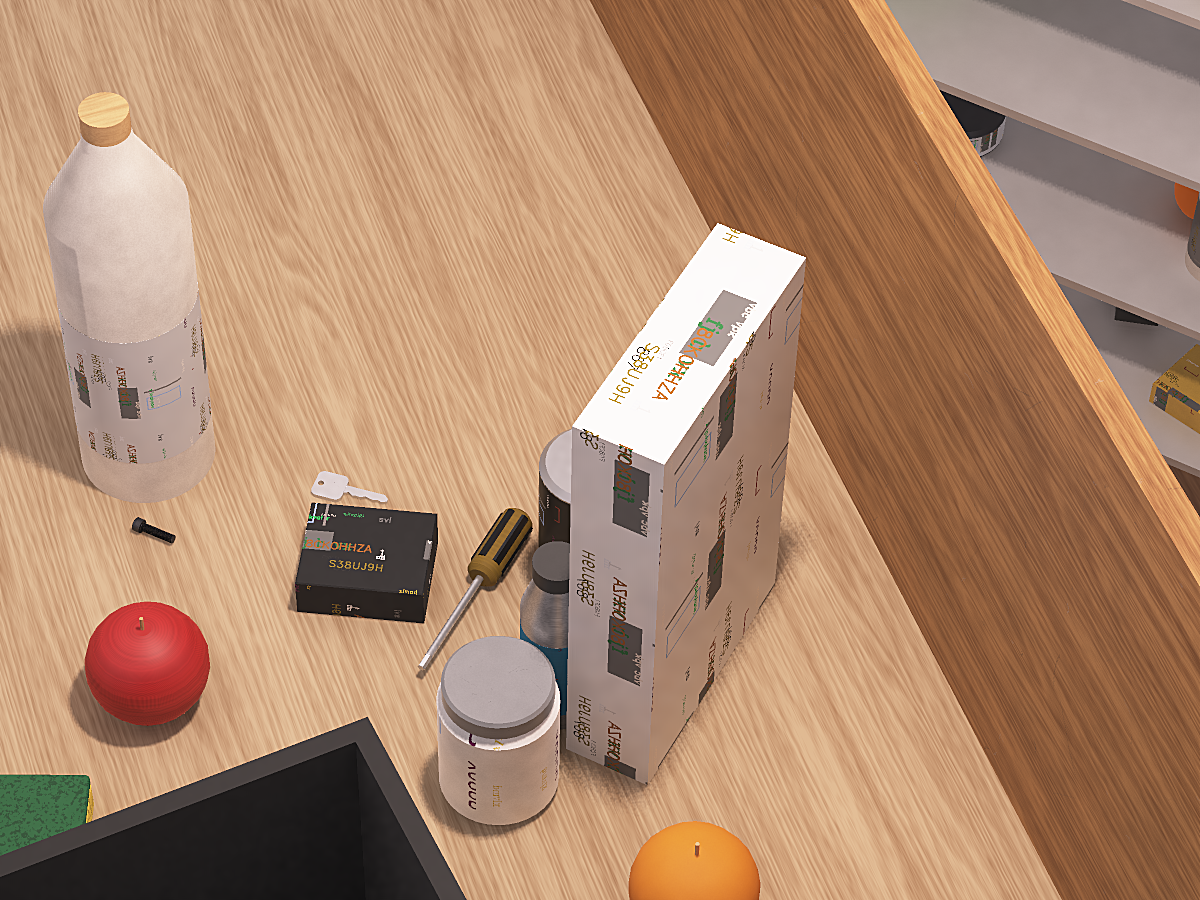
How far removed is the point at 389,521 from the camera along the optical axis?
2.102m

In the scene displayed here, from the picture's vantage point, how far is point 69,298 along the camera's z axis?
201.6 centimetres

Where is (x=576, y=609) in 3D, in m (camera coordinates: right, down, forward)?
(-0.014, 0.093, 1.915)

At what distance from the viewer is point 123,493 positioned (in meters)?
2.142

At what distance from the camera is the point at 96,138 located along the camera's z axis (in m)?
1.936

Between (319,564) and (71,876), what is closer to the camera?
(71,876)

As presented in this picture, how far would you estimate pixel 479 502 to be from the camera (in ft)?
7.063

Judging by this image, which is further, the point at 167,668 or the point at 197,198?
the point at 197,198

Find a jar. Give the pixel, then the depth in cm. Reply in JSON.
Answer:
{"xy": [498, 730], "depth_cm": 191.3}

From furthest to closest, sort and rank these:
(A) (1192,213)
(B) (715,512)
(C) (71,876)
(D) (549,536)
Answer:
(A) (1192,213), (D) (549,536), (B) (715,512), (C) (71,876)

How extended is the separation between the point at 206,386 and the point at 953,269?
20.47 inches

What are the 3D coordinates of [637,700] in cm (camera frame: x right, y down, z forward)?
(2.2, 14.8, 195.0)

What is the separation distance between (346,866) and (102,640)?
0.820 ft

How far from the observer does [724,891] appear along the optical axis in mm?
1888

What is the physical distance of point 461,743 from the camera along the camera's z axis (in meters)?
1.929

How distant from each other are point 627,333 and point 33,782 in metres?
0.535

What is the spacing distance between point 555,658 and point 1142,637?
396 millimetres

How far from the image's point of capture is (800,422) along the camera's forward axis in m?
2.203
